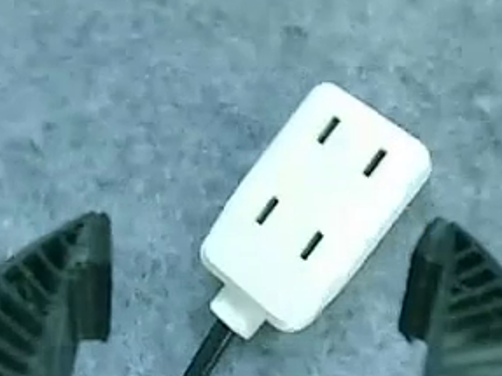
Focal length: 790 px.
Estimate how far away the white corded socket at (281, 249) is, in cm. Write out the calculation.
Physical size ≈ 5.6 cm
Endpoints: (226, 322), (382, 118)
Size in the image = √((382 - 226)² + (322 - 118)²) = 257 px
Depth = focal length · physical size / size in the image = 790 · 5.6 / 257 = 17.2 cm
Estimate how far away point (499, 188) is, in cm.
17.7
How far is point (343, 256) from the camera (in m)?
0.163
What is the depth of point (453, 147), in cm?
18.2
